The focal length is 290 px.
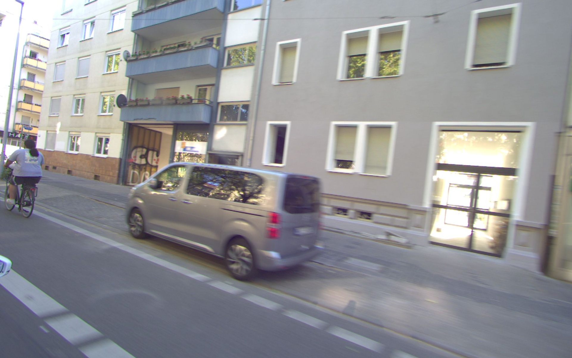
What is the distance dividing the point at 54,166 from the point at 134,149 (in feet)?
33.1

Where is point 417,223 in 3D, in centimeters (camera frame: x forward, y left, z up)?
(942, -417, -112)

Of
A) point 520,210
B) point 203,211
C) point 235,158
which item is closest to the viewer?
point 203,211

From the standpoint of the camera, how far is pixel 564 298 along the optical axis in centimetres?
607

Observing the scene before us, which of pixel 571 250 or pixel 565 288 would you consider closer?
pixel 565 288

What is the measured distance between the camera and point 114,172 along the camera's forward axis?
62.2 ft

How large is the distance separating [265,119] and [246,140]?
1.28 metres

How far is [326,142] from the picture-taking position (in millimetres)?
11178

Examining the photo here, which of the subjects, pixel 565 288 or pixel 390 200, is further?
pixel 390 200

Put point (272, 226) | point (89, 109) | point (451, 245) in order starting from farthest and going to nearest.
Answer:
point (89, 109) → point (451, 245) → point (272, 226)

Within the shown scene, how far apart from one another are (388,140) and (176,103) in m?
10.8

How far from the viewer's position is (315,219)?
18.2ft

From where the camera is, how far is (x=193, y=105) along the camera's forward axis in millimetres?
14688

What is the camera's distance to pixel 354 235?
9.65 metres

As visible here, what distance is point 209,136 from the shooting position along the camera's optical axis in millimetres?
14688

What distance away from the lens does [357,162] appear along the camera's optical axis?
1056 cm

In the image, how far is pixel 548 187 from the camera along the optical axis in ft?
25.6

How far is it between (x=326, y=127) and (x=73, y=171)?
20.3 metres

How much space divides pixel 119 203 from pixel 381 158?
1012cm

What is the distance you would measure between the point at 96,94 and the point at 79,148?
4015mm

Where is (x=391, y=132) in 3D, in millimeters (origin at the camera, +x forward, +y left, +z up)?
(10345, -3654, 1853)

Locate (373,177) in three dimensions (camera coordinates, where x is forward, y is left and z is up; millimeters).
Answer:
(10213, -2987, 300)

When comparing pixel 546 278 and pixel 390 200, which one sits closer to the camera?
pixel 546 278
